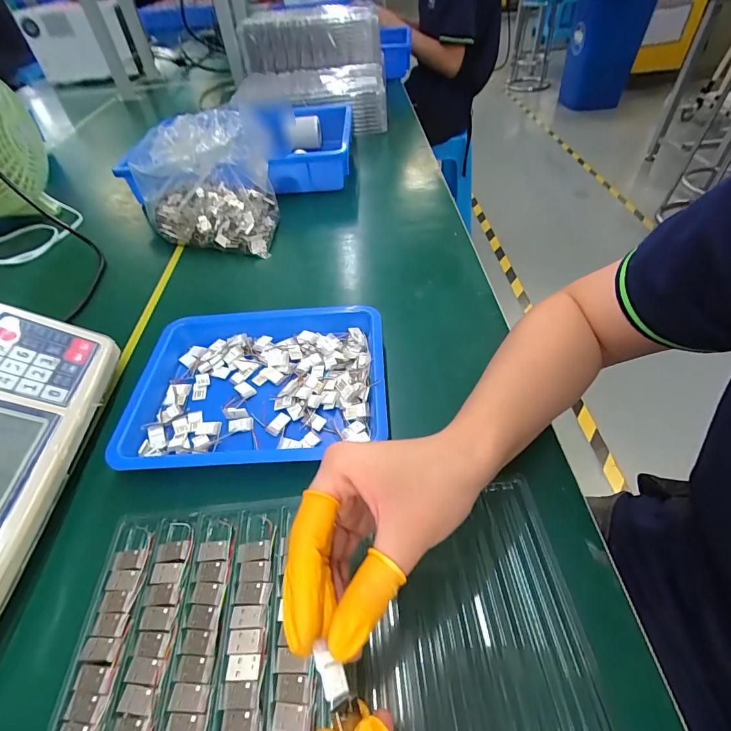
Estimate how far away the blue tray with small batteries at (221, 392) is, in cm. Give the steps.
Edges: (106, 445), (388, 429)
Real size ≈ 25.1 cm
Apparent size = √((388 - 106)² + (445 - 429)²) = 282 px
Focal length ≈ 410 px
Distance = focal length · real size / apparent size = 410 · 25.1 / 282 = 36.5 cm
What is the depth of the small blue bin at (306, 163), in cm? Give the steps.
Edges: (310, 106), (310, 193)
Real size ≈ 15.0 cm
Apparent size = 193 - 106 = 87 px
Distance = focal length · real size / apparent size = 410 · 15.0 / 87 = 70.7 cm
